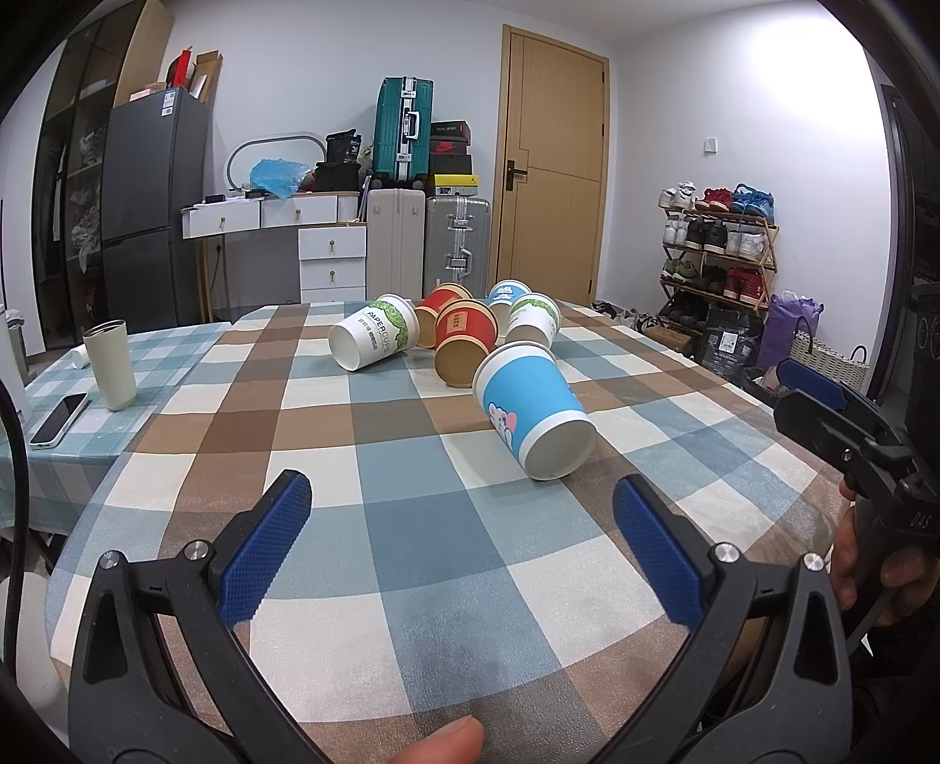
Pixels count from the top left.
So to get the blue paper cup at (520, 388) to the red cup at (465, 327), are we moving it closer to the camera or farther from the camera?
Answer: farther
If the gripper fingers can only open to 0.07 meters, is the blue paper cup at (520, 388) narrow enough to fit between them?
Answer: yep
